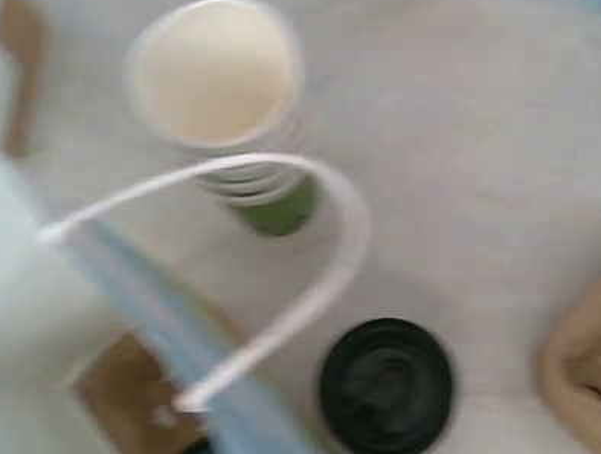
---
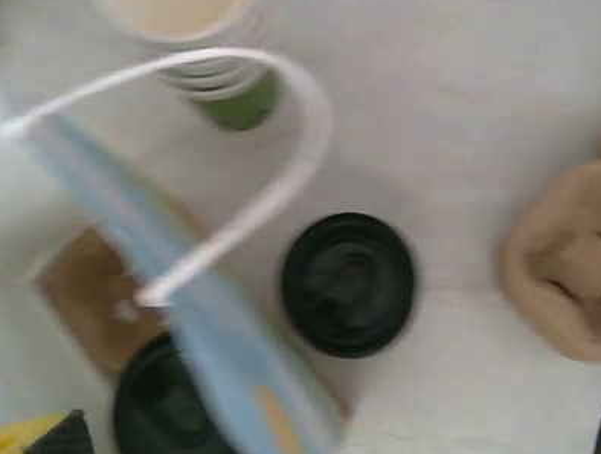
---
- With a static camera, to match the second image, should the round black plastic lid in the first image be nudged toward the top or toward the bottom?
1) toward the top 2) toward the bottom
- 1
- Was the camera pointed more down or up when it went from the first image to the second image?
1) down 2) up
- 1
